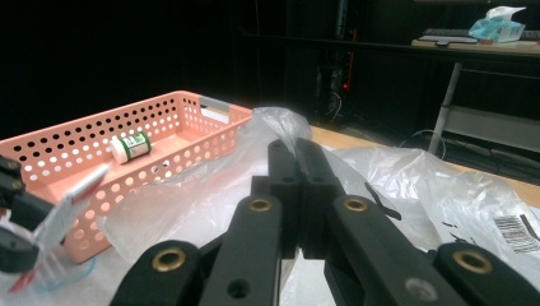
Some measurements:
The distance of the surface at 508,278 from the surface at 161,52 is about 138.2 centimetres.
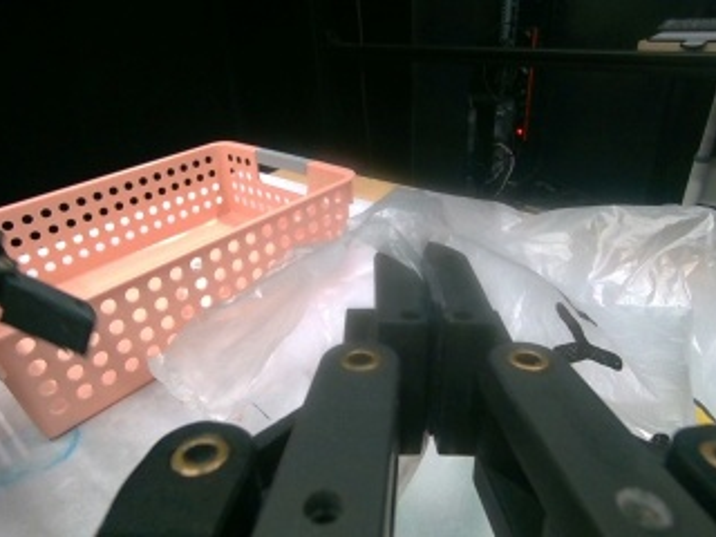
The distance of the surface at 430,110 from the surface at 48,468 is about 139.8 centimetres.
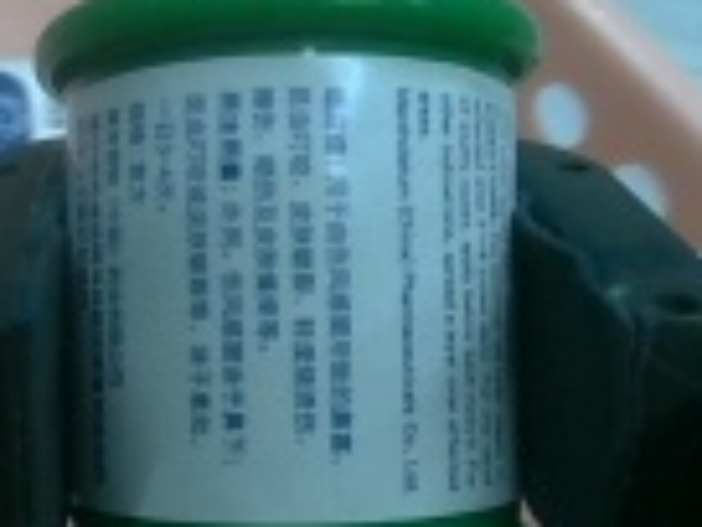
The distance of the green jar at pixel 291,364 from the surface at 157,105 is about 2.2 centimetres.
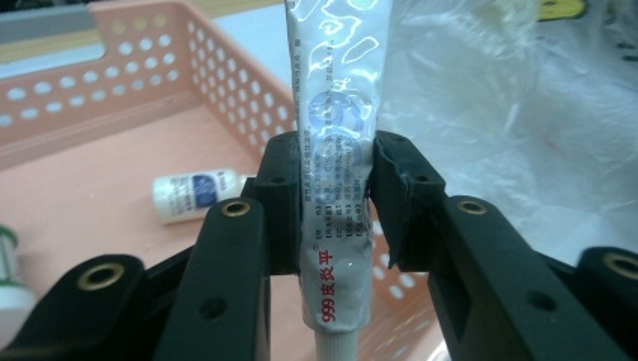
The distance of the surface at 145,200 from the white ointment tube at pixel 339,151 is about 18.7 centimetres.
